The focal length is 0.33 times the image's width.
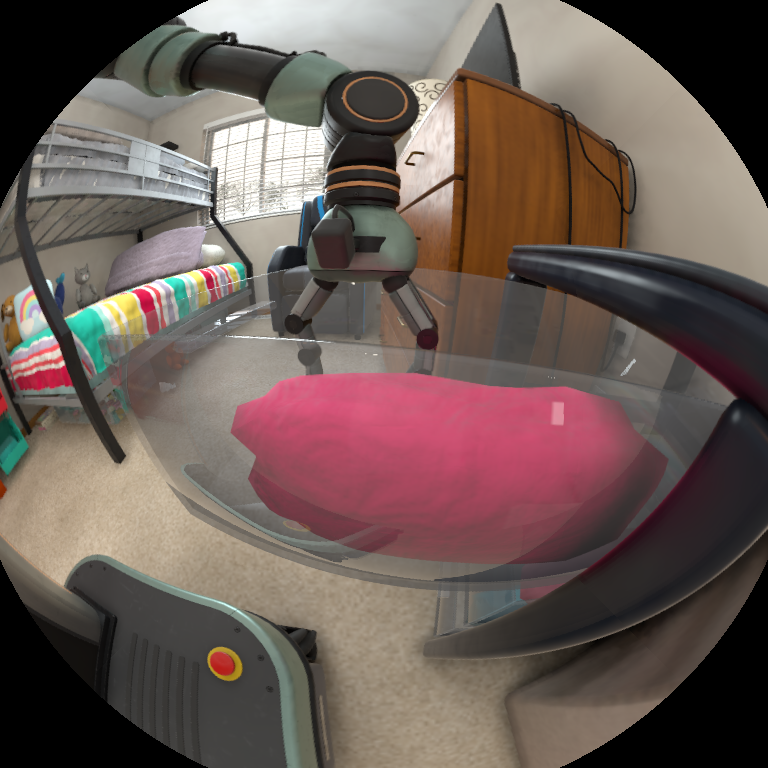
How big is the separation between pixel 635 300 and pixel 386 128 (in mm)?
180

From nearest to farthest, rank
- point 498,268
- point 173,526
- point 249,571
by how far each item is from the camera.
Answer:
point 498,268
point 249,571
point 173,526

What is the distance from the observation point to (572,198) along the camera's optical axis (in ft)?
0.97

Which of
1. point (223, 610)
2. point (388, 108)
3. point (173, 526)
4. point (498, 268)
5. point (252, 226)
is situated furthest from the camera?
point (252, 226)

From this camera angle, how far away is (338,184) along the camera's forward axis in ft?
0.45

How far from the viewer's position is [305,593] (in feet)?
1.31

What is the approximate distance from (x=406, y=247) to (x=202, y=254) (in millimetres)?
2104

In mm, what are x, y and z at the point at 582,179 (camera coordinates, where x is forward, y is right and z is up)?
(270, 389, 401)

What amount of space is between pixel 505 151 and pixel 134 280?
2.38 meters

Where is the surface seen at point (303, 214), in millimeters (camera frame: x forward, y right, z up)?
(1663, -648, 1364)

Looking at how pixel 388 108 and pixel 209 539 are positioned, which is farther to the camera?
pixel 209 539

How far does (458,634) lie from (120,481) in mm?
1095

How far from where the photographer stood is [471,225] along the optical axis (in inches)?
12.83

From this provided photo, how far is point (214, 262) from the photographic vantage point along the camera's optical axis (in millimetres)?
1695

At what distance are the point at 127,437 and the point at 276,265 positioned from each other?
4.414 ft

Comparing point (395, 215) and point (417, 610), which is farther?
point (417, 610)

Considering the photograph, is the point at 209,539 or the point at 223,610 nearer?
the point at 223,610

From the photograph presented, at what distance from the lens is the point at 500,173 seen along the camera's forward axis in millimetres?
279

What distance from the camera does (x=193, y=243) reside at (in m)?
1.29

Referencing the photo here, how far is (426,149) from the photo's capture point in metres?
0.38

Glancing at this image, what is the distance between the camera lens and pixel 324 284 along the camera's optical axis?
19.4 cm

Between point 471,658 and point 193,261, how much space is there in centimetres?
219.1

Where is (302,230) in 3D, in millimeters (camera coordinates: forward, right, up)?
(1708, -651, 1227)
